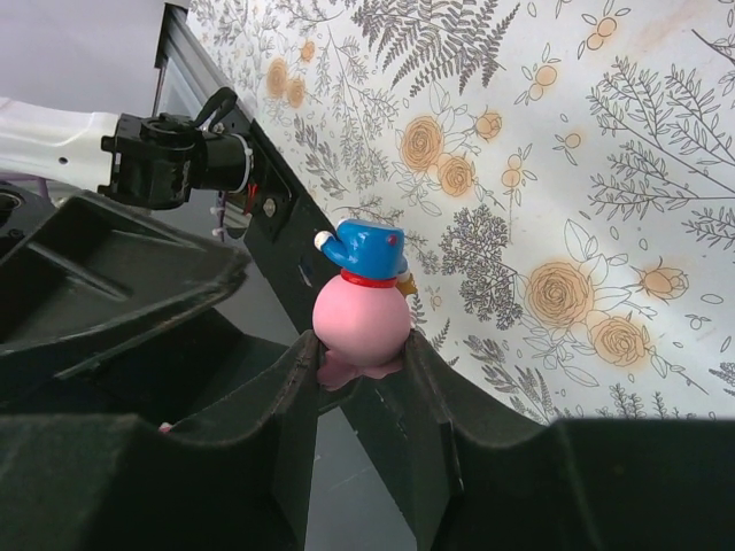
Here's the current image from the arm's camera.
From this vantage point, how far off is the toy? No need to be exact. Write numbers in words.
thirteen centimetres

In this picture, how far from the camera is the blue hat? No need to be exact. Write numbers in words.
thirteen centimetres

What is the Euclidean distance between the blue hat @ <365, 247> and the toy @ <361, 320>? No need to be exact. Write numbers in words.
two centimetres

